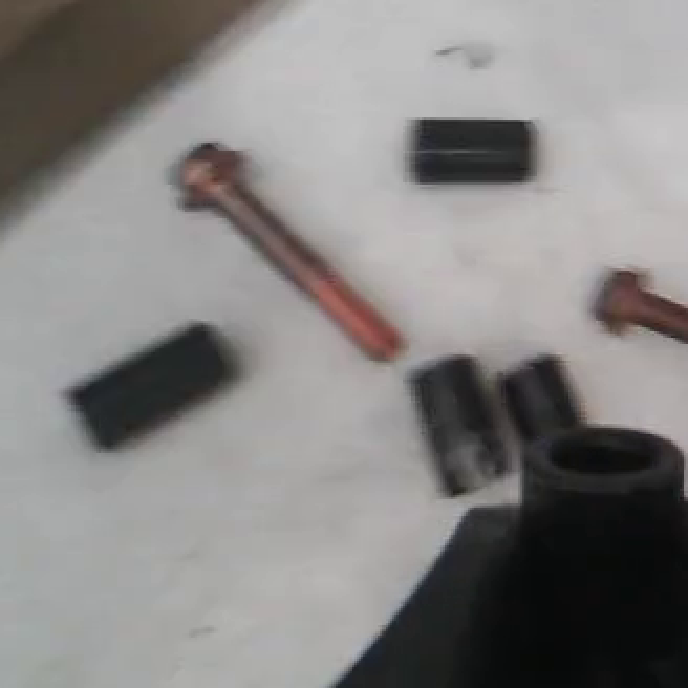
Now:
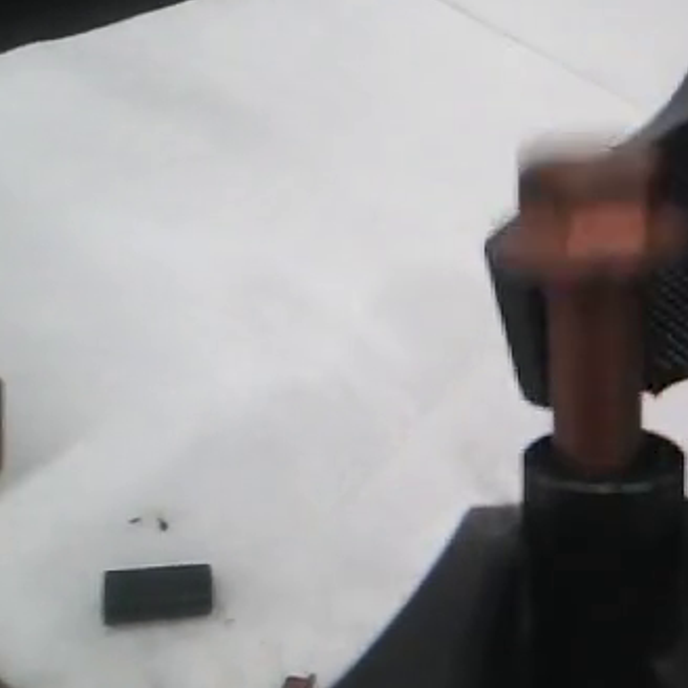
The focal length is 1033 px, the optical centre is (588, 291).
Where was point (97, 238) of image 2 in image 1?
out of view
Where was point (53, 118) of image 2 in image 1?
out of view
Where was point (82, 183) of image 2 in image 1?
out of view
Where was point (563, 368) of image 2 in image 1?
moved
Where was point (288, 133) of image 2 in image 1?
out of view
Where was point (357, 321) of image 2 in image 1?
out of view
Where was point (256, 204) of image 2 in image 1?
out of view
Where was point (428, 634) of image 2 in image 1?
on the gripper
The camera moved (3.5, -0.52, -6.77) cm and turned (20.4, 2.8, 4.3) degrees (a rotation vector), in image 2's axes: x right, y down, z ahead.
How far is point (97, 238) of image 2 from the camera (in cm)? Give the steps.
In image 1: out of view, so can't triangulate
Depth by eye: about 46.9 cm
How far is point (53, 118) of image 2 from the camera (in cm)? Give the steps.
In image 1: out of view, so can't triangulate
Depth by eye: about 51.8 cm
